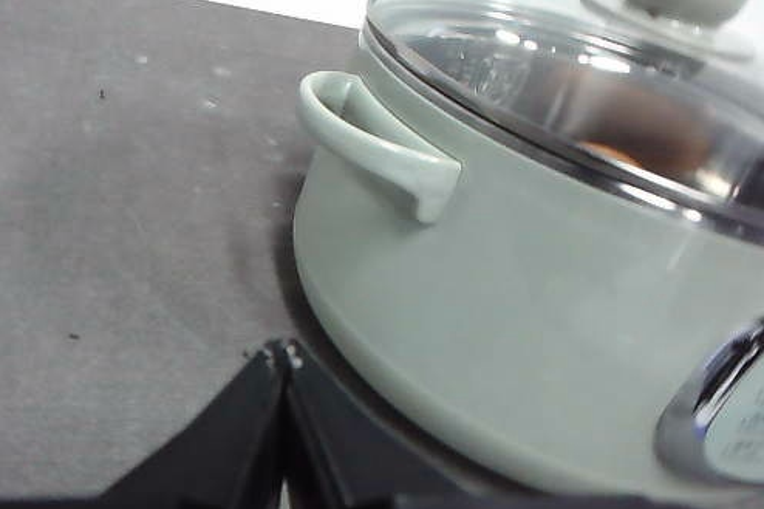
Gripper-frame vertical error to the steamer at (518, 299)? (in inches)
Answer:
It's 1.3 inches down in the gripper's frame.
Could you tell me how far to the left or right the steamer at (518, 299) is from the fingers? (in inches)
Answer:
Probably 3.0 inches to the right.
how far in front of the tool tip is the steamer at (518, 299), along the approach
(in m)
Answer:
0.091 metres from the fingertips.
